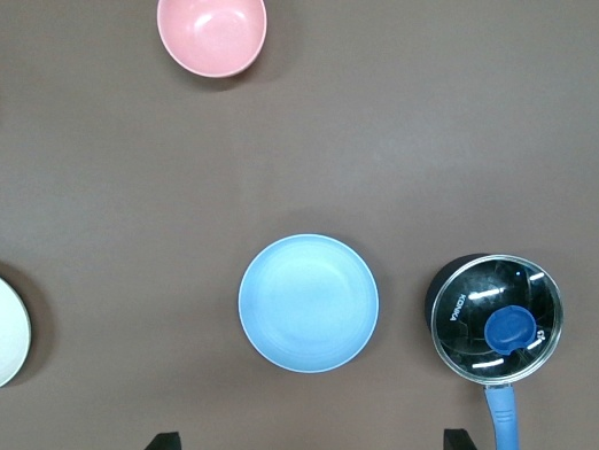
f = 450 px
[request] Quick one: depth of the blue plate @ column 310, row 302?
[reply] around 656 mm
[request] Guess how far the lidded saucepan @ column 494, row 319 is from the lens.
[reply] around 548 mm
[request] Planning a pinch grasp on the blue plate @ column 310, row 302: how wide is it?
[reply] around 202 mm
